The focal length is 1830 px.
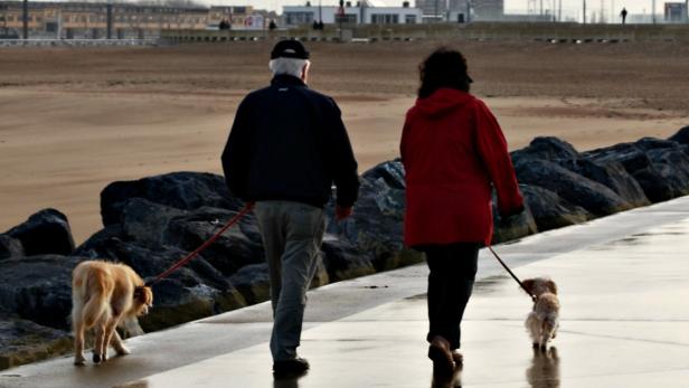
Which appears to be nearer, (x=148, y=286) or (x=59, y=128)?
(x=148, y=286)

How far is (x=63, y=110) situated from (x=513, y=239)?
3575 centimetres

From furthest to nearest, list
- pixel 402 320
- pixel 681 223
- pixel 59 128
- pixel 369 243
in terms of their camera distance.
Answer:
pixel 59 128
pixel 681 223
pixel 369 243
pixel 402 320

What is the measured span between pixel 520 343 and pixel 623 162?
1239 cm

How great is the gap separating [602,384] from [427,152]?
138 centimetres

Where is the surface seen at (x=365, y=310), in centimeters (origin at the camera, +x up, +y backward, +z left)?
(-71, -1115, -13)

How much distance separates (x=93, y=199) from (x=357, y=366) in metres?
15.4

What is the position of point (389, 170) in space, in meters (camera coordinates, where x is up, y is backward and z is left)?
(0.23, -18.25, -0.45)

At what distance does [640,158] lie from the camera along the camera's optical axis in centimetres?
2177

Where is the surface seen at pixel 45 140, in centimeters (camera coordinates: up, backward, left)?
(113, -3847, 630)

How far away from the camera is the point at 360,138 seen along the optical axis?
39031 mm

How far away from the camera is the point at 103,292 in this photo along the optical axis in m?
9.17

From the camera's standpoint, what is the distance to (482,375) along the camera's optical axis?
346 inches

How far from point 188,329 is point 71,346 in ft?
2.62

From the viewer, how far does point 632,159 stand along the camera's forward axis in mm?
21781

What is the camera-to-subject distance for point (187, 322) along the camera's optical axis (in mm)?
10891

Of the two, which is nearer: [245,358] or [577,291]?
[245,358]

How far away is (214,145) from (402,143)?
90.3ft

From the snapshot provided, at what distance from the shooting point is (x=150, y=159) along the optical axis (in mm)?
32969

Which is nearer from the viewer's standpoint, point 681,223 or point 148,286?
point 148,286

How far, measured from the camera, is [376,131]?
1625 inches

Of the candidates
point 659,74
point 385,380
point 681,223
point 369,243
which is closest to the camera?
point 385,380

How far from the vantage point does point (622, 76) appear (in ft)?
246
